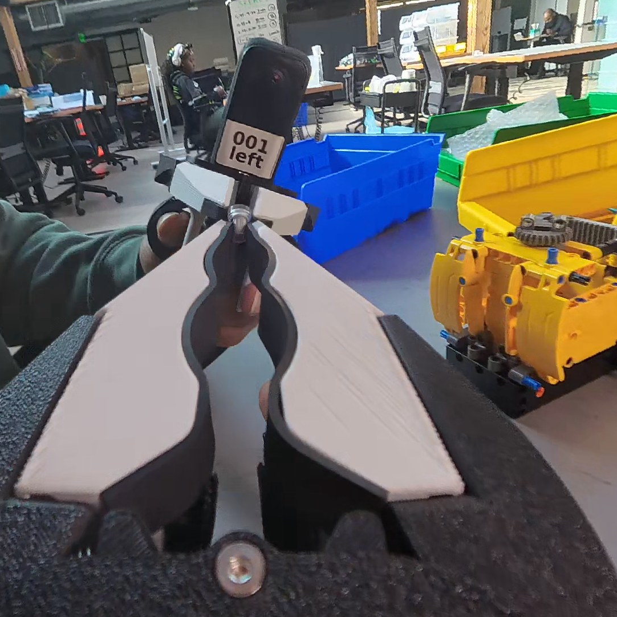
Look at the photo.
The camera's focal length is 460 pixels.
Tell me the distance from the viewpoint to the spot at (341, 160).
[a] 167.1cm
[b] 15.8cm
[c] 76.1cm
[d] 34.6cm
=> [c]
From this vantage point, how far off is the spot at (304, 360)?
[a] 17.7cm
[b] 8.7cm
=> [b]
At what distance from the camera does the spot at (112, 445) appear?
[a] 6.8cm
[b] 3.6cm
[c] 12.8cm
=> [a]
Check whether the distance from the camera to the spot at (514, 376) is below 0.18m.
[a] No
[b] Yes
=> [a]
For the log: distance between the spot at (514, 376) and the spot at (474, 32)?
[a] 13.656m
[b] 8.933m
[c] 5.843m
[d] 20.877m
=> [c]
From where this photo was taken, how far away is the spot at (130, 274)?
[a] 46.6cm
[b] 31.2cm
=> [b]
